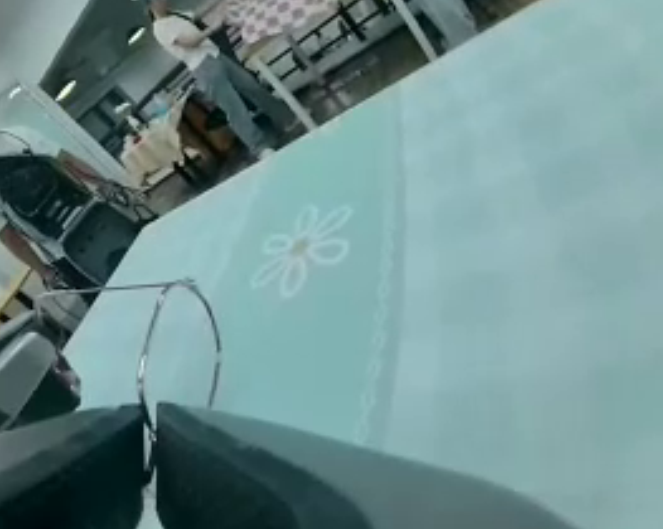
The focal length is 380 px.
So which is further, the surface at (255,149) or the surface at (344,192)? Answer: Of the surface at (255,149) and the surface at (344,192), the one sitting further away is the surface at (255,149).
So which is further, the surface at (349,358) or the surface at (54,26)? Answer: Of the surface at (349,358) and the surface at (54,26), the one sitting further away is the surface at (54,26).
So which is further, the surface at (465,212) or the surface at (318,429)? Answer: Of the surface at (465,212) and the surface at (318,429), the one sitting further away is the surface at (465,212).
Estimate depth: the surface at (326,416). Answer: Looking through the camera, the surface at (326,416) is about 308mm away.
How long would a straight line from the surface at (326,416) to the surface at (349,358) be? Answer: The vector from the surface at (326,416) to the surface at (349,358) has a length of 53mm.
